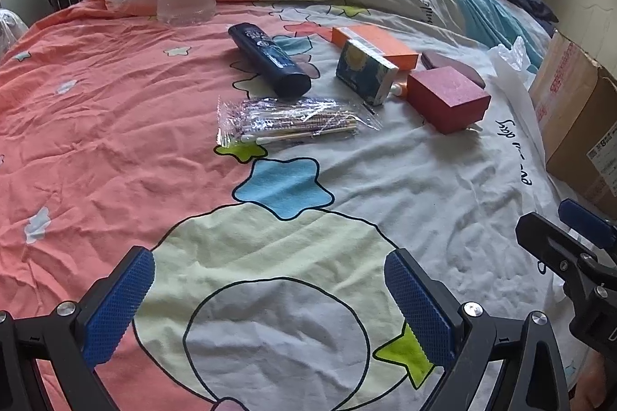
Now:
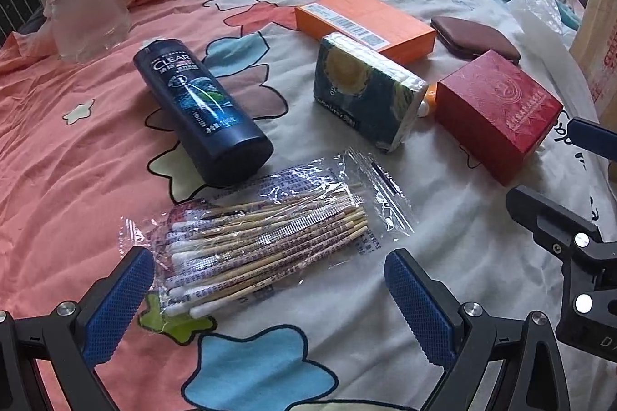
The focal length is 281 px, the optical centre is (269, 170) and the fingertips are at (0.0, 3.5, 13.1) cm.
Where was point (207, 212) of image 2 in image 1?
[271, 103]
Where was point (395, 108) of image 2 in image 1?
[378, 76]
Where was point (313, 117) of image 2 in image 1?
[334, 83]
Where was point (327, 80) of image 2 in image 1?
[345, 62]
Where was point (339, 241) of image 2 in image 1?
[341, 128]
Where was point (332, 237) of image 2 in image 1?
[337, 125]
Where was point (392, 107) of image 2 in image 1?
[376, 75]
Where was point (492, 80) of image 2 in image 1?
[445, 77]
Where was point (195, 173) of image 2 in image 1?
[265, 89]
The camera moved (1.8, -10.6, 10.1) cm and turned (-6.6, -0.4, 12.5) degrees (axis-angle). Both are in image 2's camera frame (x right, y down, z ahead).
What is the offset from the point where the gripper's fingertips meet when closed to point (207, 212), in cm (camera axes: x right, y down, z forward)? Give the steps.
Same point in image 1: (271, 103)
Lens distortion: small
Corrected for the turn = (271, 103) rotated by (6.6, 0.4, -12.5) degrees = (254, 69)
Disparity in y = 69 − 212 = -143 px
Pixels from centre = 69 − 170 = -101 px
Depth = (focal length × move down − pixels from centre × move ahead) / disparity = (281 × (-10.6) − (-101) × 10.1) / (-143) = (-2978.6 − (-1020.1)) / (-143) = -1958.5 / (-143) = 13.7 cm
Right of the camera = (x − centre x) × depth / focal length = (207 − 269) × 13.7 / 281 = -3.0 cm
Down from the camera = (y − centre y) × depth / focal length = (212 − 170) × 13.7 / 281 = 2.0 cm
From the fingertips = (right, down, depth) − fingertips = (-3.0, 2.0, 13.7) − (0.0, 3.5, 13.1) = (-3.0, -1.5, 0.6) cm
If I closed now, would that point be between the fingertips? maybe
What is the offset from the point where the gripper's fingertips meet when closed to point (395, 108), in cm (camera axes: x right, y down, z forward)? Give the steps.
Same point in image 1: (378, 76)
Lens distortion: too large to triangulate
Depth ≈ 13.0 cm
Right of the camera ≈ 6.4 cm
Down from the camera ≈ -3.1 cm
From the fingertips = (right, down, depth) − fingertips = (6.4, -3.1, 13.0) − (0.0, 3.5, 13.1) = (6.4, -6.6, -0.1) cm
If I closed now, would that point be between the fingertips? no
